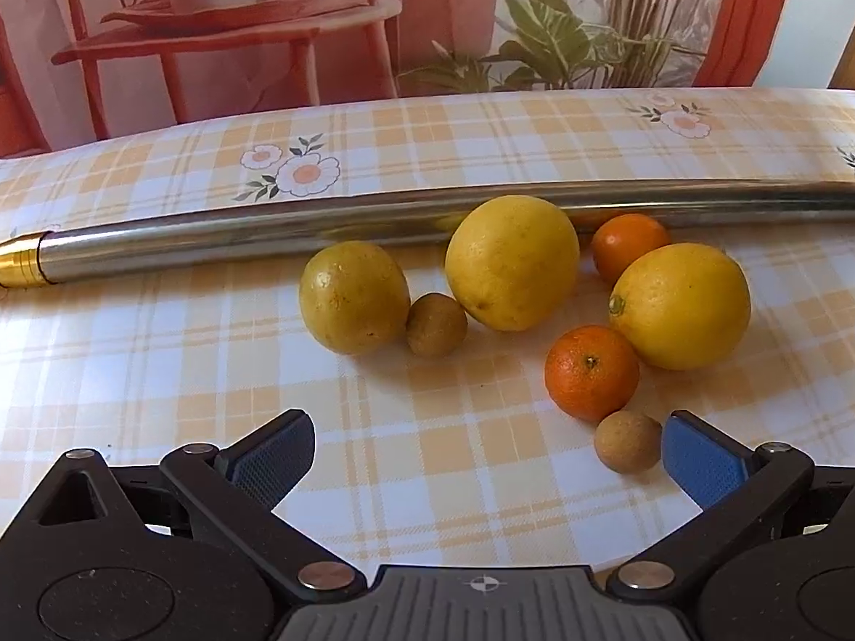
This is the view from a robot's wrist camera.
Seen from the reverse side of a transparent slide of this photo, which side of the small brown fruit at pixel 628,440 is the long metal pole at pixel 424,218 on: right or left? right
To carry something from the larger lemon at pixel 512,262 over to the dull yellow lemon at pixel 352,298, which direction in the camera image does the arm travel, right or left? left
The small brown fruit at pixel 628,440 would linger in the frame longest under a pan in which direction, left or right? right
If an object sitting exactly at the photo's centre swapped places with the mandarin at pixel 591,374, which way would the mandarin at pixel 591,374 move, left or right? left
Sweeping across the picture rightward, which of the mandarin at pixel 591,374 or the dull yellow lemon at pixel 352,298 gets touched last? the mandarin
